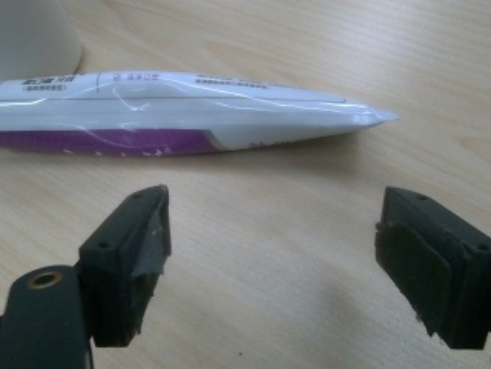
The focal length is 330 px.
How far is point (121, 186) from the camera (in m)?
0.15
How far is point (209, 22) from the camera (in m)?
0.21
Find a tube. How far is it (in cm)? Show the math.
Pixel: (106, 113)
Endpoints: (161, 73), (161, 154)
Size in the image = 154 - 73 = 81 px
Physical size ≈ 3.5 cm
Distance = focal length × physical size / size in the image = 330 × 3.5 / 81 = 14.3 cm
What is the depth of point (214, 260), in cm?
13.4
